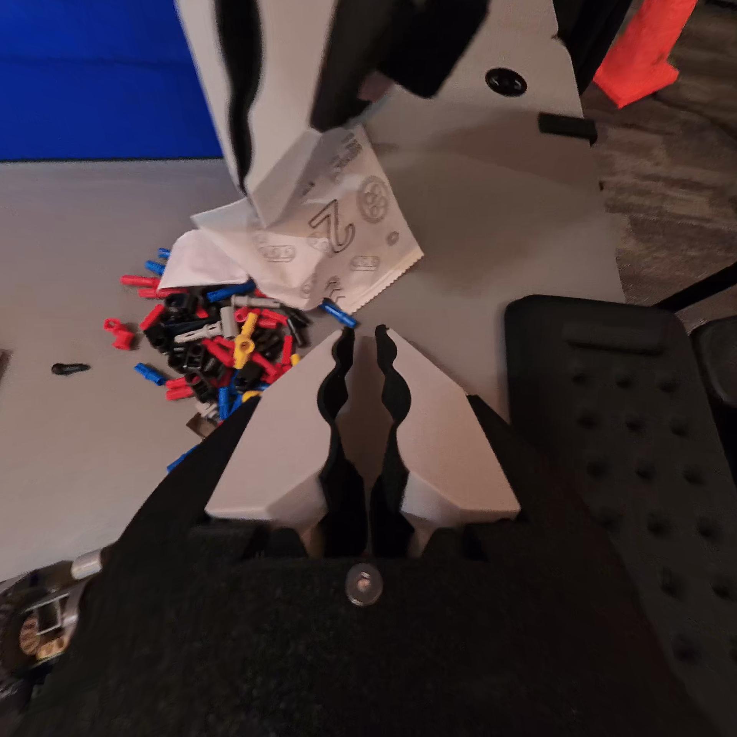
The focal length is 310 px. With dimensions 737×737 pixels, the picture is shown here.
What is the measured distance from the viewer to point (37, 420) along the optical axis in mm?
139

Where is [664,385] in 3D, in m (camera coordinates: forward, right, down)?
(0.155, 0.148, 0.009)

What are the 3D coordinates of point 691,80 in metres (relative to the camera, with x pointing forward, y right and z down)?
(1.572, 1.642, -1.463)

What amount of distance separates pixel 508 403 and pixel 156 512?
0.155m

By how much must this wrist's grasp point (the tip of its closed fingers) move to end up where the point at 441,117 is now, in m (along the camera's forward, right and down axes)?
(0.079, 0.055, -0.173)

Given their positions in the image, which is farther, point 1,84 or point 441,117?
point 441,117

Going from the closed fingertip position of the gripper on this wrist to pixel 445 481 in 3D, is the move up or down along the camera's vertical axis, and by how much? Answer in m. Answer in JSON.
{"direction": "down", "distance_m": 0.040}

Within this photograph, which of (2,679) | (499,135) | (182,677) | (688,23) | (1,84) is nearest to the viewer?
(182,677)

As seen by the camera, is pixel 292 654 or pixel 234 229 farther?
pixel 234 229

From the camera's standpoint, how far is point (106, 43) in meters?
0.135

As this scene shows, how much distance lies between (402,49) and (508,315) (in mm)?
128

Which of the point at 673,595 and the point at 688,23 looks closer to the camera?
the point at 673,595

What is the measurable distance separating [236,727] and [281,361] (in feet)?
0.439

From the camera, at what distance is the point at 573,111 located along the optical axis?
0.249 metres

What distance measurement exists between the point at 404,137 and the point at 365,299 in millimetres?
137

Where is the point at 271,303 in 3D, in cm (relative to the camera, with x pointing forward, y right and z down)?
(16.4, -5.1, -3.5)

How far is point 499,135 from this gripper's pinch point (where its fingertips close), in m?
0.203

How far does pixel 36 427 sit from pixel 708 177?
7.217 ft

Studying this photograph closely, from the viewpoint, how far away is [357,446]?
0.490 feet

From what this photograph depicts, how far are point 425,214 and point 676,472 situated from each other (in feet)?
0.618

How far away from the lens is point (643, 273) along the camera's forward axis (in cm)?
113.3

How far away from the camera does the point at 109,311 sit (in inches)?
6.24

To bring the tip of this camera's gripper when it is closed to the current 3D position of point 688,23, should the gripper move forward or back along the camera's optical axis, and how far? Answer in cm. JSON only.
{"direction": "forward", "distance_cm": 160.4}

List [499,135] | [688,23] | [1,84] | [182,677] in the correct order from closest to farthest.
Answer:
[182,677]
[1,84]
[499,135]
[688,23]

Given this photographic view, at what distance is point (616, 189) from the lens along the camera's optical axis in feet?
4.131

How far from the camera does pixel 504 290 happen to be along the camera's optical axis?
0.187m

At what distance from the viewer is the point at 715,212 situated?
4.198 feet
